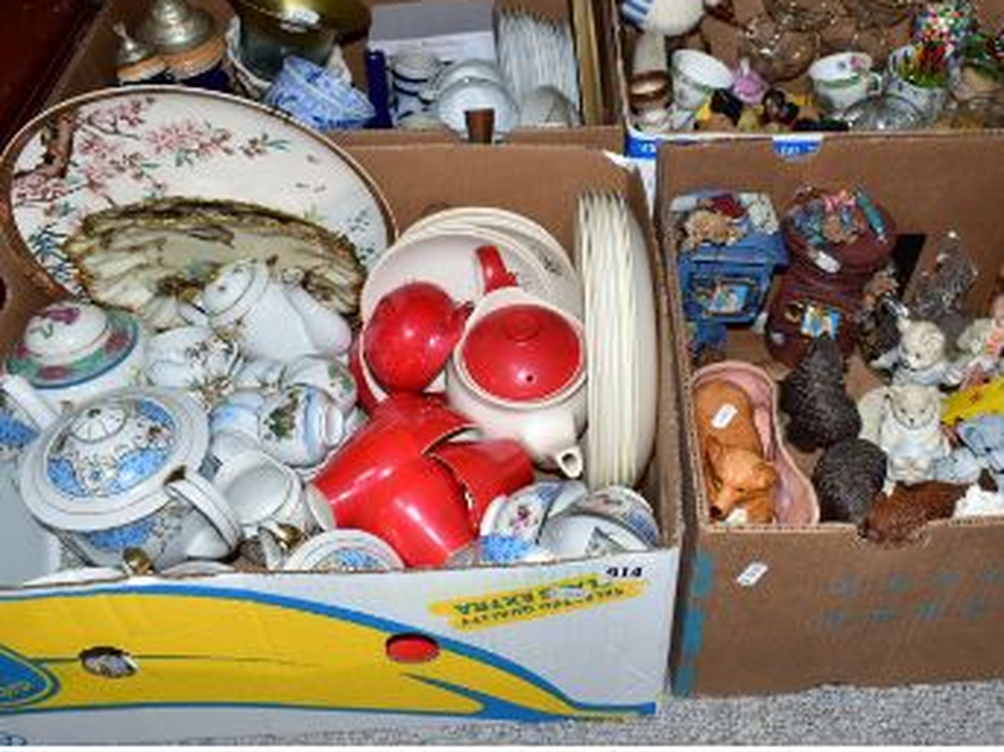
Planning a pinch grasp: is the small ceramic pot at (130,481) narrower than the 0.09 m finger gap? Reply YES or NO.
Answer: NO
I need to know which of the small ceramic pot at (130,481) and the decorative ceramic plate at (174,168) is farther from the camera.
Answer: Of the small ceramic pot at (130,481) and the decorative ceramic plate at (174,168), the one farther from the camera is the decorative ceramic plate.
Say how far the decorative ceramic plate at (174,168) is from the small ceramic pot at (130,481). Give it in meters.
Answer: Straight-line distance, the decorative ceramic plate at (174,168) to the small ceramic pot at (130,481): 0.288 m.
